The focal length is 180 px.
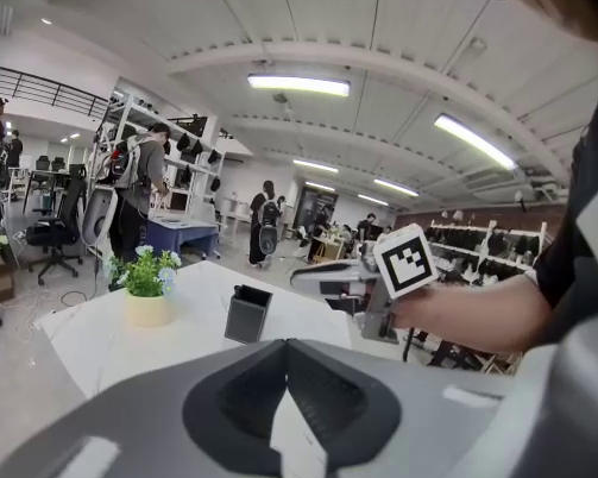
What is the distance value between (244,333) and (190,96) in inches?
144.05

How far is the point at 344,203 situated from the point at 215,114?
149.78 inches

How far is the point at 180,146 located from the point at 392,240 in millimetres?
2777

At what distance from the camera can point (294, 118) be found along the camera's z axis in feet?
10.328

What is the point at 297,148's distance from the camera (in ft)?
14.604

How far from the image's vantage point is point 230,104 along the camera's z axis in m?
2.905

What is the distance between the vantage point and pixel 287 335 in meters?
0.470

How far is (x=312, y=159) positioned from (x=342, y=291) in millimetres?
5018

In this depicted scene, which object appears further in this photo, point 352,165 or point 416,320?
point 352,165

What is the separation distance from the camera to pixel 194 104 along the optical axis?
8.168ft

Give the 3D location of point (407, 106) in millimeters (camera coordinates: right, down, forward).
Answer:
(1451, -1754, 1939)

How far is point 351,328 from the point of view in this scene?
1.974m

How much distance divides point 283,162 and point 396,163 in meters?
2.807

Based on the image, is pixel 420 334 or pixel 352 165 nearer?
pixel 420 334

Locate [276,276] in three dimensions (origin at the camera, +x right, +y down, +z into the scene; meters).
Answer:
(-0.372, 0.625, 2.925)

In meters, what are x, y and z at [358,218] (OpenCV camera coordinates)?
(1.658, -0.589, 4.953)

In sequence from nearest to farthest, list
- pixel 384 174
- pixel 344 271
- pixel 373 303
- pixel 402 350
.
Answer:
pixel 373 303 < pixel 344 271 < pixel 402 350 < pixel 384 174

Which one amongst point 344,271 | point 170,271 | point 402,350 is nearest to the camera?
point 344,271

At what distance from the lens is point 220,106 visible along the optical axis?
300.4 cm

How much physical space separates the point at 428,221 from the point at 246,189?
5140mm

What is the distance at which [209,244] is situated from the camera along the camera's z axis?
7.141ft

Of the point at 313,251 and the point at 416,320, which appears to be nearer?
the point at 416,320

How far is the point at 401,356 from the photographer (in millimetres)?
1633
